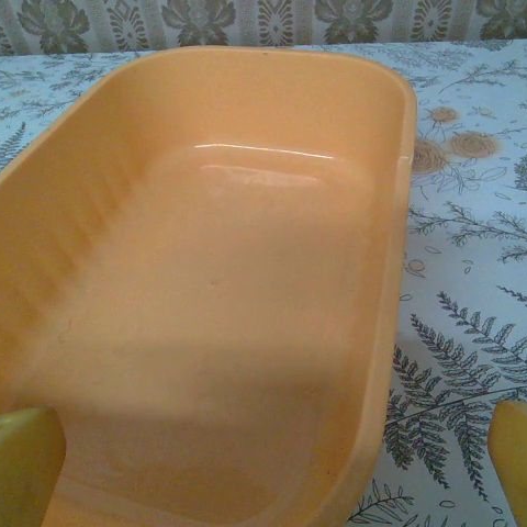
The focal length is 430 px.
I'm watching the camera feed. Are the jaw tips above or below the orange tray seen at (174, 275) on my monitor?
In the camera image, the jaw tips are below the orange tray seen at (174, 275).

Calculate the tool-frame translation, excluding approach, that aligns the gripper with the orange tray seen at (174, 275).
The in-plane displacement from the gripper axis to the orange tray seen at (174, 275) amounts to 49 millimeters to the left and 25 millimeters down.

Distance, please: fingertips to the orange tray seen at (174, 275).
The orange tray seen at (174, 275) is 135 millimeters away.

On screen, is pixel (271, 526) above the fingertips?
No.

